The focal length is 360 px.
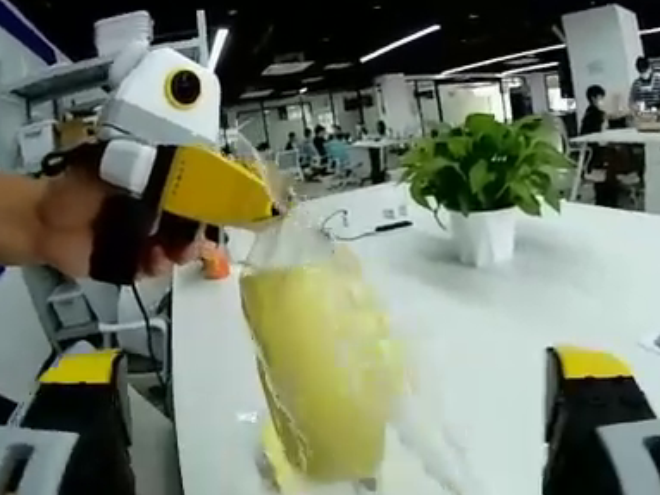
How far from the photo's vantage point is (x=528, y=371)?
0.403m

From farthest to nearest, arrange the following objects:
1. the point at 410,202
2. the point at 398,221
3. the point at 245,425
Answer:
the point at 410,202
the point at 398,221
the point at 245,425

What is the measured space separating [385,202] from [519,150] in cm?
87.4

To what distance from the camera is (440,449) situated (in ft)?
1.091

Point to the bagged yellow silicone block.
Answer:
[317, 366]

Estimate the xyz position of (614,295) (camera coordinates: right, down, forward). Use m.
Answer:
(0.484, 0.104, 0.481)

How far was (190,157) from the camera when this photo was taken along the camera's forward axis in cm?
12.6

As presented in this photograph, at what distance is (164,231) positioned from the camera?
189mm

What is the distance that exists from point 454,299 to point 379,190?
1185 millimetres

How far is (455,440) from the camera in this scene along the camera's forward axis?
0.338 m

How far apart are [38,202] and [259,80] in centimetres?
610.1

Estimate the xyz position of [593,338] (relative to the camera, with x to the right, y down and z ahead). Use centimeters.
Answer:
(37.3, 14.7, 41.0)

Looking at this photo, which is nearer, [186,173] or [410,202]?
[186,173]

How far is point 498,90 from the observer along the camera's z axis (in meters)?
5.086

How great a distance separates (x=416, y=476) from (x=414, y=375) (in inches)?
6.79

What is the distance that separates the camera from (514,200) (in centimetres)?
64.1

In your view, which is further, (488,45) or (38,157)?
(488,45)

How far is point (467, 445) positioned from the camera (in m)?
0.326
